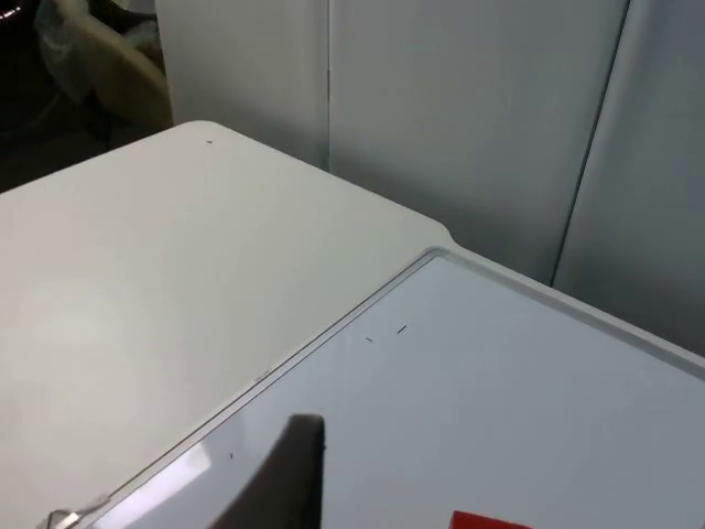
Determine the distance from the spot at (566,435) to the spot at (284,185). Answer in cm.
~52.4 cm
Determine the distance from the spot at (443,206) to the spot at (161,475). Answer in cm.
~53.8 cm
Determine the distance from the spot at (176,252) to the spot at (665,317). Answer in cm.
~57.5 cm
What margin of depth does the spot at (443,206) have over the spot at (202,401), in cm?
It's 30.6 cm farther away.
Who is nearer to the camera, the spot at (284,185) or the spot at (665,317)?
The spot at (665,317), it seems.
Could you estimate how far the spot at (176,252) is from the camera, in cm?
The spot at (176,252) sits about 80.7 cm away.
